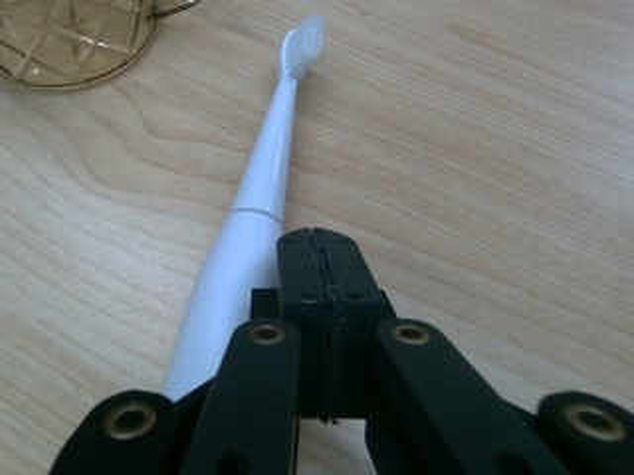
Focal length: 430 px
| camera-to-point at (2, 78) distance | 15 cm |
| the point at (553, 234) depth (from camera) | 14 cm |
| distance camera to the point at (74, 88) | 15 cm |
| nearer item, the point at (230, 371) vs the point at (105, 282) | The point at (230, 371) |
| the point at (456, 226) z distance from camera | 14 cm |
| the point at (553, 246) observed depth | 14 cm |
